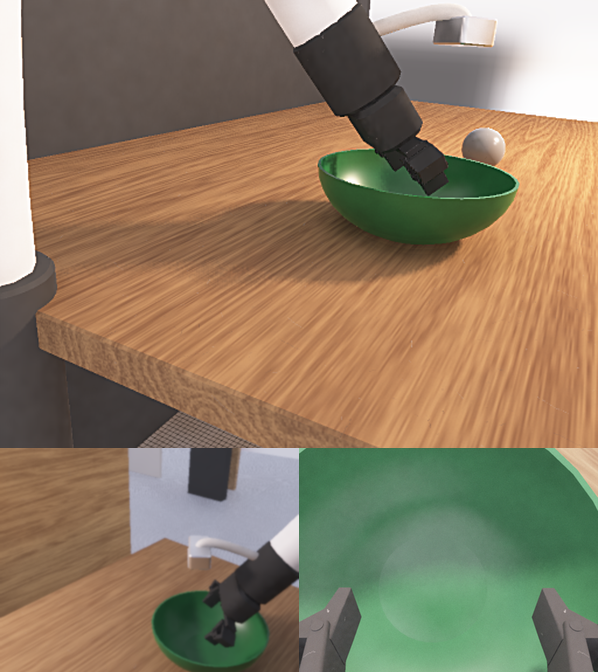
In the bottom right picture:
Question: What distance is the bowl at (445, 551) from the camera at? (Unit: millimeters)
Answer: Somewhere near 173 millimeters.

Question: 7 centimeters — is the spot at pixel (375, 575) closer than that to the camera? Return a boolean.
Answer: false

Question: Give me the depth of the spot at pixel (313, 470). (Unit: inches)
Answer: 4.9 inches.

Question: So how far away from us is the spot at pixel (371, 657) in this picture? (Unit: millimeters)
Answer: Roughly 165 millimeters.

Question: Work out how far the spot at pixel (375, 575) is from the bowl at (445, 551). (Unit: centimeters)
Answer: About 5.3 centimeters.

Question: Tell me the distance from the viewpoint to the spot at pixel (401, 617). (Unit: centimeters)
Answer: Around 17.3 centimeters.

